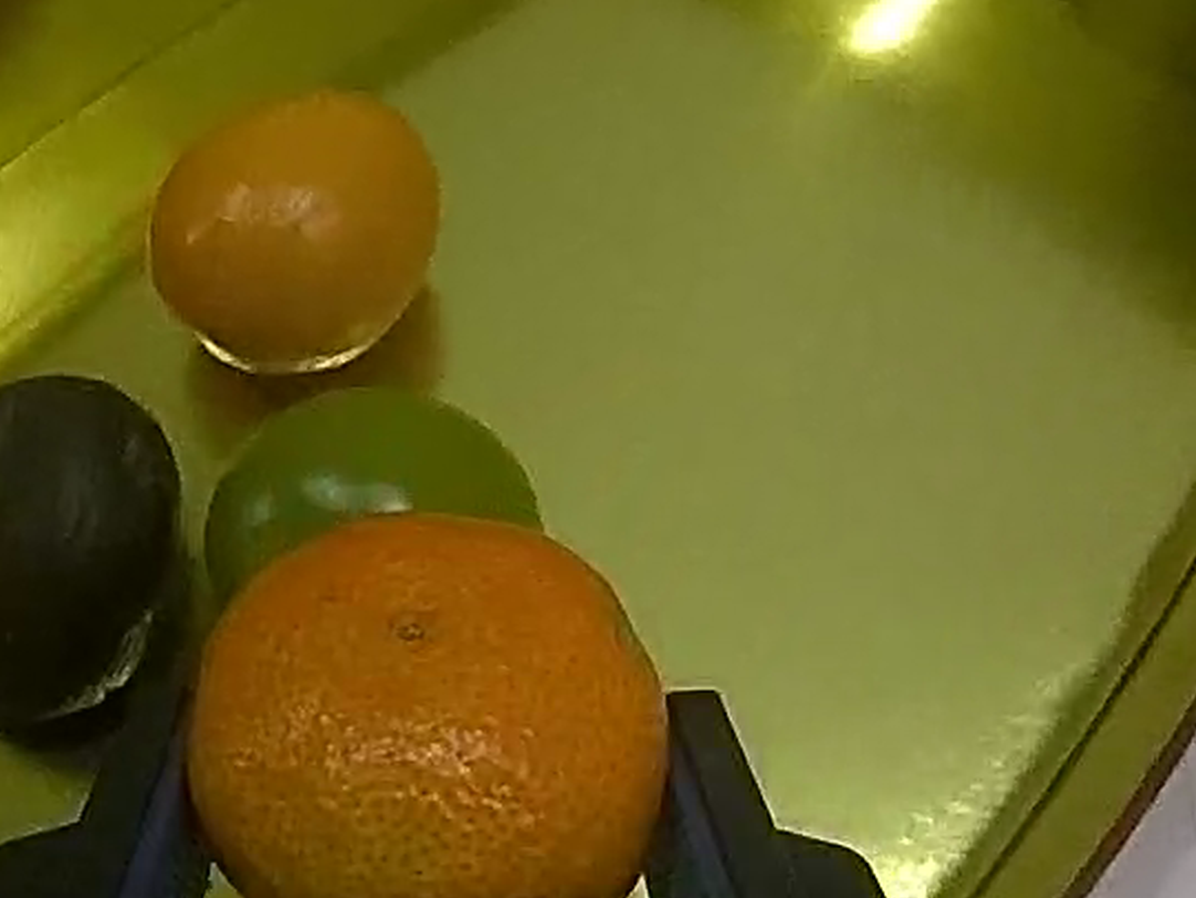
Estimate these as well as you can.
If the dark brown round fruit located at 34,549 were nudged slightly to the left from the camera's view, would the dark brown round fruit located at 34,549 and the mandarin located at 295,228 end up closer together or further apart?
further apart
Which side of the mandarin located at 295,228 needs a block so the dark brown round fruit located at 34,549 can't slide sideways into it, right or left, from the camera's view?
left
